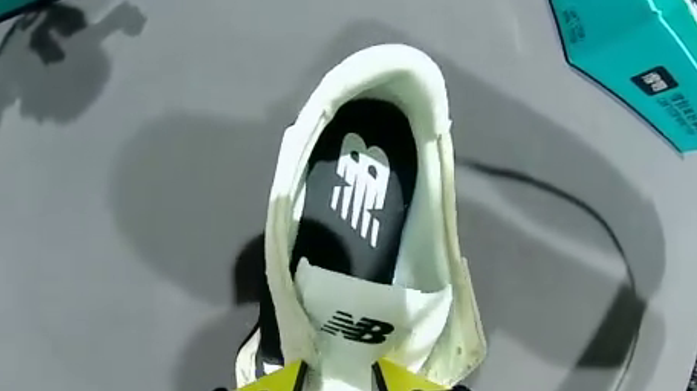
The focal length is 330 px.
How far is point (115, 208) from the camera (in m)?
0.19
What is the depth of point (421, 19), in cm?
22.6
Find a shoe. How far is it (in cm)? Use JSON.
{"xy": [366, 266], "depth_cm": 17.4}
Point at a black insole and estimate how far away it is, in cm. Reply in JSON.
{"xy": [361, 171], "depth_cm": 17.2}
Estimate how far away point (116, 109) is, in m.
0.19
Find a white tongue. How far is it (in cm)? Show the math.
Position in the image: (369, 321)
Edges: (306, 312), (438, 339)
Size in the image = √((438 - 306)² + (339 - 312)²) = 135 px
True size ≈ 5.1 cm
Depth = focal length × true size / size in the image = 330 × 5.1 / 135 = 12.5 cm
